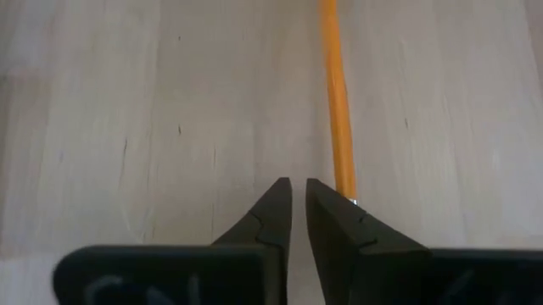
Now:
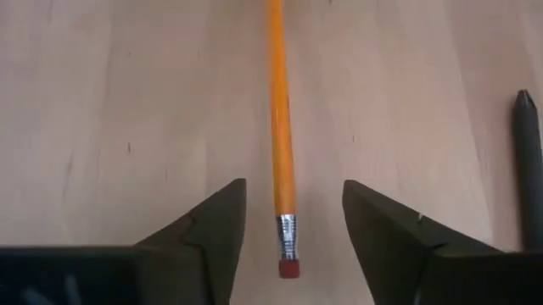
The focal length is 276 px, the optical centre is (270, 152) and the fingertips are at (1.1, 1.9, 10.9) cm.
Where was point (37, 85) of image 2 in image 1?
[93, 73]
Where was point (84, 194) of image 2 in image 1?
[138, 177]
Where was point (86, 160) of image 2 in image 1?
[139, 143]
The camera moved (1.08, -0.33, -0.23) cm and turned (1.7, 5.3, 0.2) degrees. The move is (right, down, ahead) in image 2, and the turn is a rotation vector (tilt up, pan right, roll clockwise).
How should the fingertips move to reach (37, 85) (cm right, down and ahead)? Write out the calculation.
Same point in image 1: (93, 73)
Lens distortion: small
With the camera's turn undone = (93, 73) rotated by (-1.7, -5.3, -0.2) degrees = (56, 77)
Shift in x = 56 - 37 = 19 px
Pixels from centre = 56 - 270 = -214 px
Depth = (focal length · move right - pixels from centre · move ahead) / shift = (276 · 1.08 - (-214) · (-0.23)) / 19 = (298.08 - 49.22) / 19 = 248.86 / 19 = 13.1 cm
Right of the camera = (x - centre x) · depth / focal length = (37 - 270) · 13.1 / 276 = -11.1 cm
Down from the camera = (y - centre y) · depth / focal length = (85 - 152) · 13.1 / 276 = -3.2 cm
Offset = (right, down, depth) - fingertips = (-11.1, -3.2, 13.1) - (1.1, 1.9, 10.9) = (-12.2, -5.1, 2.2) cm
Between the fingers? no
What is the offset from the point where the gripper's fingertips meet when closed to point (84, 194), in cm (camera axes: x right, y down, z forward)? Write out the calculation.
Same point in image 1: (138, 177)
Lens distortion: small
With the camera's turn undone = (138, 177) rotated by (-1.7, -5.3, -0.2) degrees = (105, 187)
Shift in x = 105 - 84 = 21 px
Pixels from centre = 105 - 270 = -165 px
Depth = (focal length · move right - pixels from centre · move ahead) / shift = (276 · 1.08 - (-165) · (-0.23)) / 21 = (298.08 - 37.95) / 21 = 260.13 / 21 = 12.4 cm
Right of the camera = (x - centre x) · depth / focal length = (84 - 270) · 12.4 / 276 = -8.4 cm
Down from the camera = (y - centre y) · depth / focal length = (194 - 152) · 12.4 / 276 = 1.9 cm
Offset = (right, down, depth) - fingertips = (-8.4, 1.9, 12.4) - (1.1, 1.9, 10.9) = (-9.5, 0.0, 1.5) cm
Between the fingers? no
